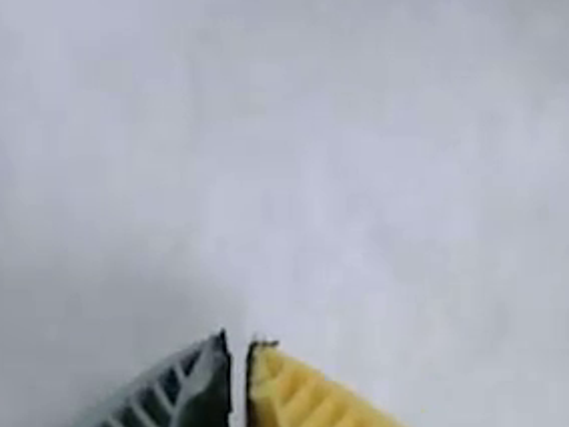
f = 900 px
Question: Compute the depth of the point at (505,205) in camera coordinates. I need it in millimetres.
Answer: 143mm

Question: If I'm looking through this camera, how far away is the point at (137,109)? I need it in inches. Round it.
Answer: 6in

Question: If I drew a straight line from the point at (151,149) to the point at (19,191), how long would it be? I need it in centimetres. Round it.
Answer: 2cm

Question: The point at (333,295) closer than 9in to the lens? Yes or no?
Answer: yes

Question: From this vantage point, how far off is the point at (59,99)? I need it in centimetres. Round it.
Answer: 15cm

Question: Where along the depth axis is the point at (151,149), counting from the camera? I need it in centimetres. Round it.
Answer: 15cm

